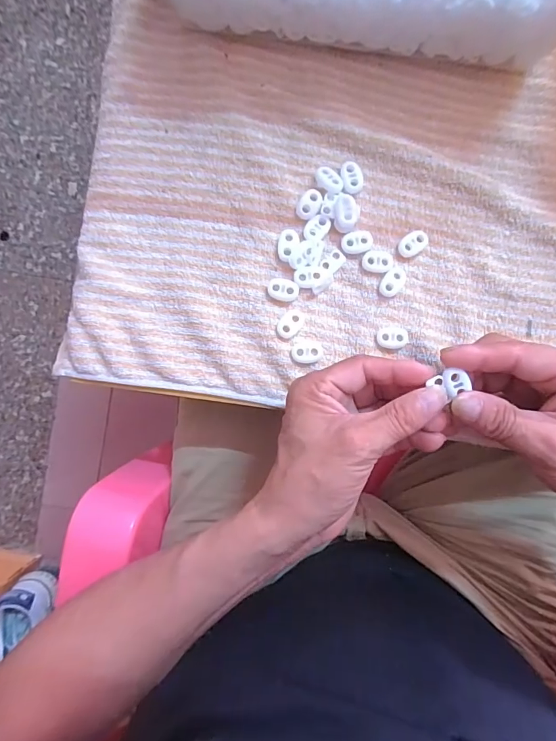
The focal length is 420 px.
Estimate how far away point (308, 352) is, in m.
0.303
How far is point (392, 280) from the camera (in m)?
0.304
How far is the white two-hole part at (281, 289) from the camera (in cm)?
30.4
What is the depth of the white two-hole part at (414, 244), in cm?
30.6
